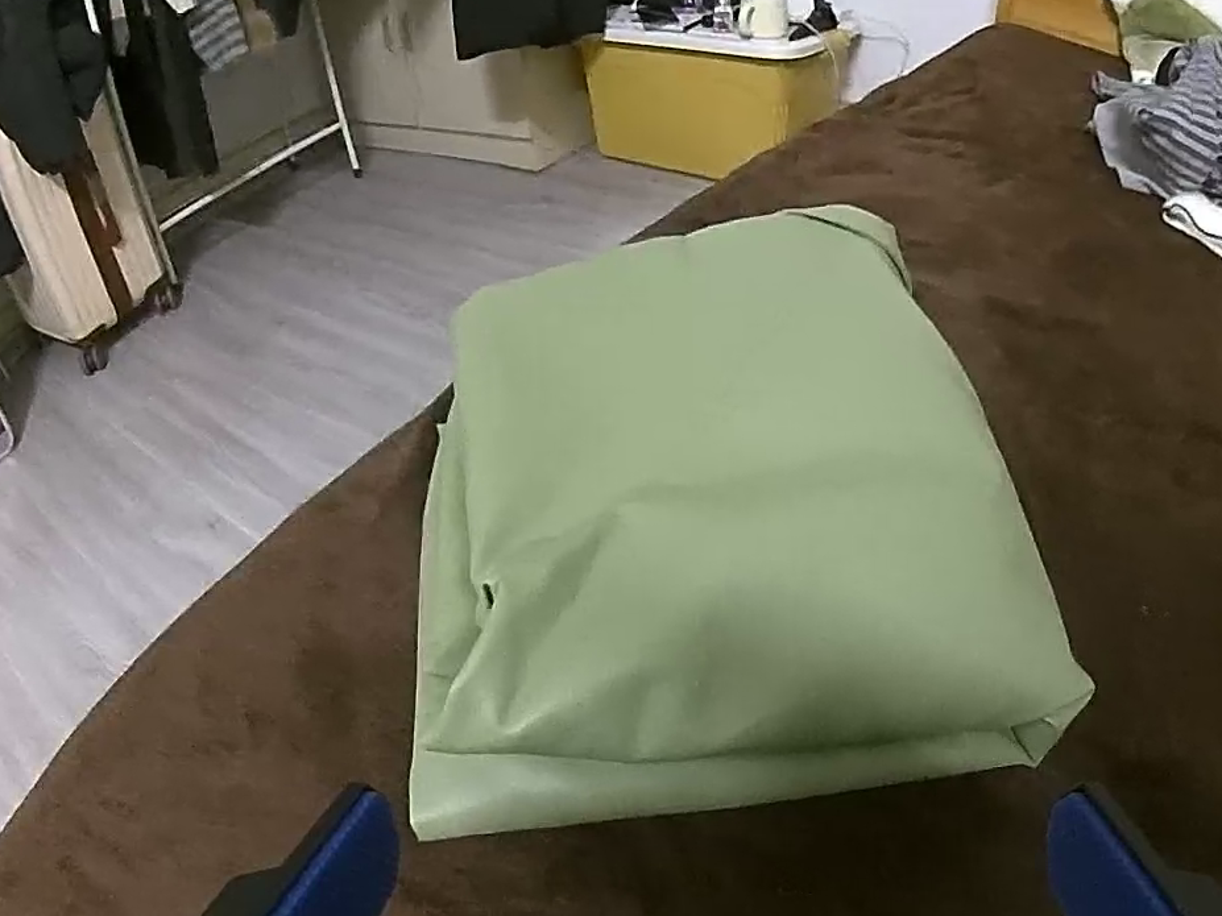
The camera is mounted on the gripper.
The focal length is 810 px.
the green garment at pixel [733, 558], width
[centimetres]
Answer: 25.5 cm.
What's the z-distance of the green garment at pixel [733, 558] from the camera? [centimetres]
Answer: 29.0 cm.
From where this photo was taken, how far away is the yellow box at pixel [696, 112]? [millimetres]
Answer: 1475 mm.
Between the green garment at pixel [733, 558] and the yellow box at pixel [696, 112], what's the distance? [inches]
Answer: 59.1 in.
